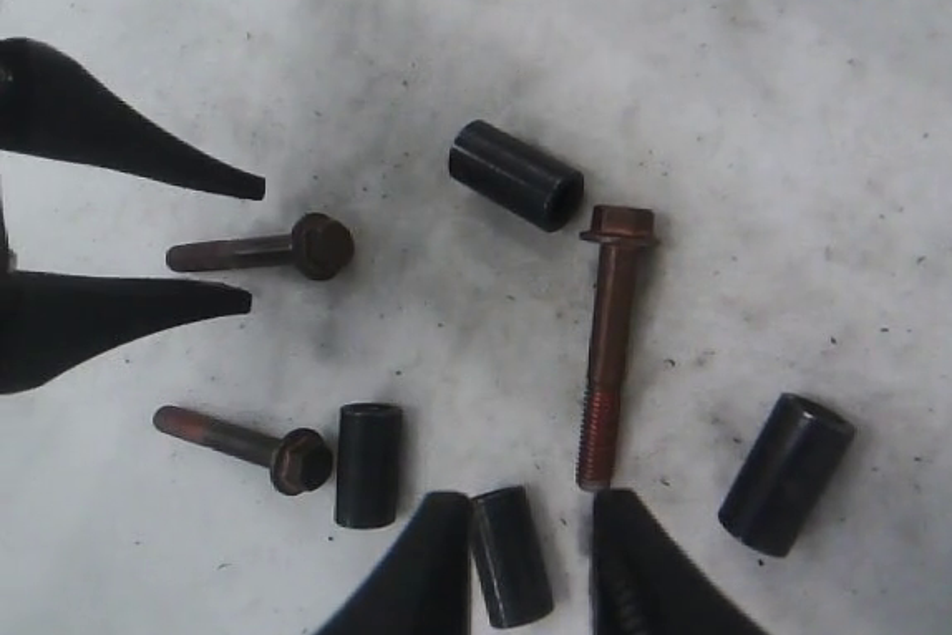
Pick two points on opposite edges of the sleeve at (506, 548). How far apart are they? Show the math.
Real size ≈ 3.4 cm
Edge pixels: (494, 491), (524, 624)
Apparent size = √((524 − 494)² + (624 − 491)²) = 136 px
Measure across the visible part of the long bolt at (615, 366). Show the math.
Real size ≈ 6.7 cm
Edge pixels: (613, 465), (619, 207)
Apparent size = √((619 − 613)² + (465 − 207)²) = 258 px
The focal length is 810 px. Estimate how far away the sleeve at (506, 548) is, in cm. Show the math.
Distance = focal length × real size / apparent size = 810 × 3.4 / 136 = 20.2 cm
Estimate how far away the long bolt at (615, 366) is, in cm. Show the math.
Distance = focal length × real size / apparent size = 810 × 6.7 / 258 = 21.0 cm
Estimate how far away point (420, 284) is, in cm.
23.7
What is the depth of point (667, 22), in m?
0.20
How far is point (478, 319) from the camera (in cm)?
22.9
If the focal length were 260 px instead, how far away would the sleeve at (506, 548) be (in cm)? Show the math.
Distance = focal length × real size / apparent size = 260 × 3.4 / 136 = 6.5 cm
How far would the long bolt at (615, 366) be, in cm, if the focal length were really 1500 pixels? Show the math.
Distance = focal length × real size / apparent size = 1500 × 6.7 / 258 = 39.0 cm
